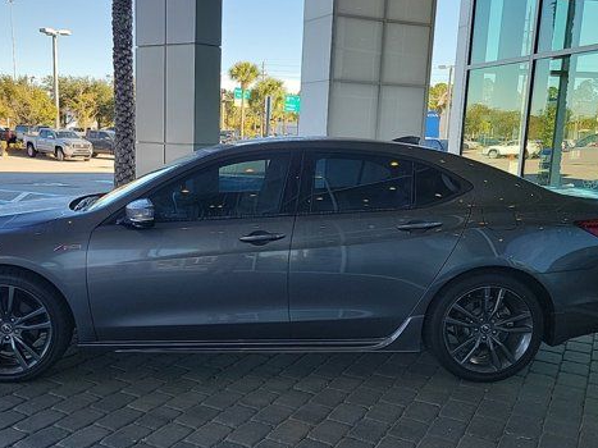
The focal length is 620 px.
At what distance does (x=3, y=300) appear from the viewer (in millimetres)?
3831

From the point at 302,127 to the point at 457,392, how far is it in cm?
1076

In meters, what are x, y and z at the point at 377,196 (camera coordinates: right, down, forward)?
(0.50, -0.18, 4.11)

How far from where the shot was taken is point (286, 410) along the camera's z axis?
3.77 meters

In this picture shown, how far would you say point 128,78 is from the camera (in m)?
9.92

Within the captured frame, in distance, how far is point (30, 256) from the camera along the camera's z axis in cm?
376

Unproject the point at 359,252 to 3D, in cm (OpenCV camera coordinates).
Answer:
(38, 18, 398)

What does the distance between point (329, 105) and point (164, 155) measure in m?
4.54

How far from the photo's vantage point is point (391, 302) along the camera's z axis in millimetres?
4065

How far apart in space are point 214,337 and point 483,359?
1853mm

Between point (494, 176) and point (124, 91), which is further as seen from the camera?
point (124, 91)

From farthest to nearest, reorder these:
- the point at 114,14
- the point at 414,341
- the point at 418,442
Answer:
the point at 114,14 → the point at 414,341 → the point at 418,442

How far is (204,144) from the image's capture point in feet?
32.6

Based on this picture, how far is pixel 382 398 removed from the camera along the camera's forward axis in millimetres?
4010

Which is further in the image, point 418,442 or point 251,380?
point 251,380

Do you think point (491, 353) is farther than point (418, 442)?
Yes

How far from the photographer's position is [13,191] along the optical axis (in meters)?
17.5

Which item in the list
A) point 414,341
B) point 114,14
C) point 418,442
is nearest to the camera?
point 418,442

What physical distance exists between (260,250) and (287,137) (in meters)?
0.86

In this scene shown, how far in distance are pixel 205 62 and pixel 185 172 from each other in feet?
20.2

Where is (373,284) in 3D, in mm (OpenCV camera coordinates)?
(472, 389, 4018)

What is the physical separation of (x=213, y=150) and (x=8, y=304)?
1643 mm

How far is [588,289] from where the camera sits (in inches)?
167
